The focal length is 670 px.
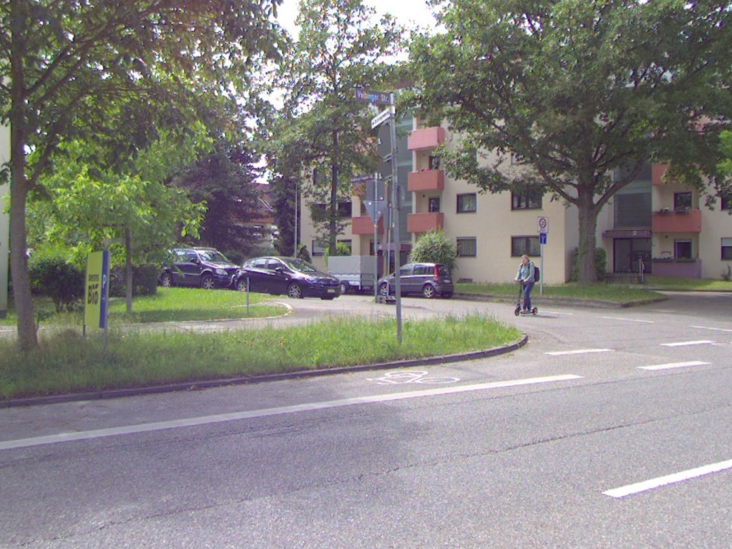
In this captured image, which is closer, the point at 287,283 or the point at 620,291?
the point at 287,283

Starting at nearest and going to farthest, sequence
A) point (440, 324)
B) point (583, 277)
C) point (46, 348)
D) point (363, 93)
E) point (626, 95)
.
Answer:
1. point (46, 348)
2. point (363, 93)
3. point (440, 324)
4. point (626, 95)
5. point (583, 277)

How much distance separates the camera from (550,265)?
40.9 metres

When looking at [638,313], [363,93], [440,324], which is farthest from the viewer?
[638,313]

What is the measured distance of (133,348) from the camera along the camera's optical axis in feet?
28.7

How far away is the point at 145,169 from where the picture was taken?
49.8 ft

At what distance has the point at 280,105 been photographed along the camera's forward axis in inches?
1462

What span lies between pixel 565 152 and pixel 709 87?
7627 millimetres

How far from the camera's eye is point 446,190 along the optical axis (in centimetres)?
4515

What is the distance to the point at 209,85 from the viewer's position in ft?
33.5

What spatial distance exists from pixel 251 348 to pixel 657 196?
39.6 metres

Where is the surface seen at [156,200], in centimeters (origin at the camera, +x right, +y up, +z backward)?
(-503, 169, -1559)

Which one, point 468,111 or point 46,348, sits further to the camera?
point 468,111

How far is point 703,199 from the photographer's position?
137ft

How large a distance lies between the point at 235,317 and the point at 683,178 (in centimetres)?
2817

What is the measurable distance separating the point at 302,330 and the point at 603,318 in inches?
383

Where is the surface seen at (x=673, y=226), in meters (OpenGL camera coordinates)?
(17.94, 2.80, -43.43)

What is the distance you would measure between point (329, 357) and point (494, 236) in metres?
34.5

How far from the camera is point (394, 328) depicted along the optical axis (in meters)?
11.2

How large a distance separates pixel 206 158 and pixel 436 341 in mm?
39801

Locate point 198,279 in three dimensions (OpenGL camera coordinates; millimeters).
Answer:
(-6496, -207, -25608)

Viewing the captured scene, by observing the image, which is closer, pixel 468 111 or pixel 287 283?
pixel 287 283

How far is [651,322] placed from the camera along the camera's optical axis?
17270 millimetres
